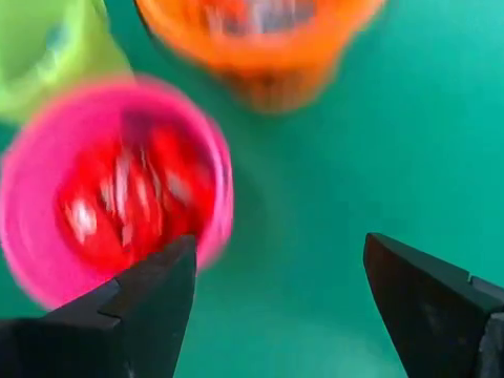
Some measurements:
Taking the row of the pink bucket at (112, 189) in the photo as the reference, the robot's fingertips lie below it.
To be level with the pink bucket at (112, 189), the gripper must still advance 5.8 inches.
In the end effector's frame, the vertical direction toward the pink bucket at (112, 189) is down.
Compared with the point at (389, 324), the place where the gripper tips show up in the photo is higher.
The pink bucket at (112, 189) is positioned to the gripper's left.
